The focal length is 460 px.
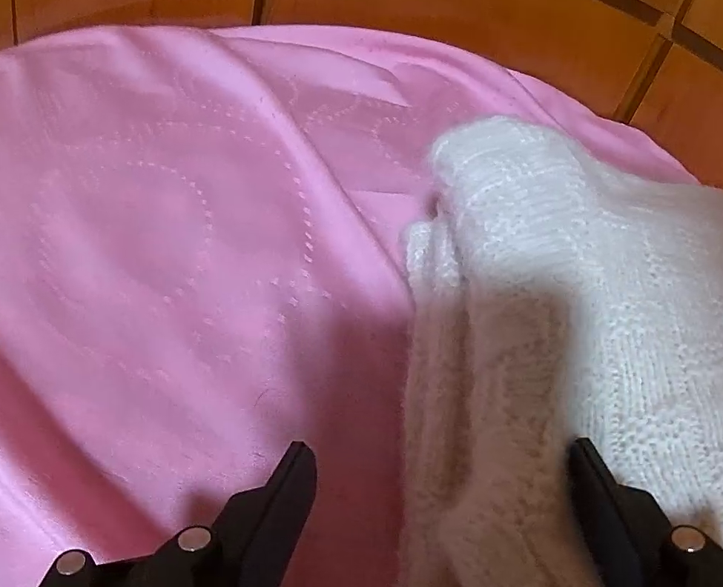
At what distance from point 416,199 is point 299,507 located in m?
0.186

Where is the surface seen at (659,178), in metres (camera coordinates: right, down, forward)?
(0.272, -0.116, 0.350)

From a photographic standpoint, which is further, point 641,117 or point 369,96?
point 641,117

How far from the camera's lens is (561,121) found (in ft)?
1.212

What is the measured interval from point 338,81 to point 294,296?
0.698ft

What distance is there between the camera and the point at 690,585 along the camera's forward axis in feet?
0.158

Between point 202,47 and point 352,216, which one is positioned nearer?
point 352,216

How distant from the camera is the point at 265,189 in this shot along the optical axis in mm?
233

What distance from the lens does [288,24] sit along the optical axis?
0.419m

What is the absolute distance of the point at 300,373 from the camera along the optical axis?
6.69 inches

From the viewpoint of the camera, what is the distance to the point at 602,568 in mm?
73

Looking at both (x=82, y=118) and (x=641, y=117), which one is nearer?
(x=82, y=118)

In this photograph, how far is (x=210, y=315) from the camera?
180 millimetres

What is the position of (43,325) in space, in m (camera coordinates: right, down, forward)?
(-0.139, 0.010, 0.161)

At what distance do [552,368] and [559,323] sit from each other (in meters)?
0.016

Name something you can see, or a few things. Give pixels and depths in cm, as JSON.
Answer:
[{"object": "pink bedsheet", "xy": [104, 284], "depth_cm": 18.0}]

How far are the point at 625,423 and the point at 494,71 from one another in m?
0.339

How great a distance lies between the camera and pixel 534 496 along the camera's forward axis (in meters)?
0.095
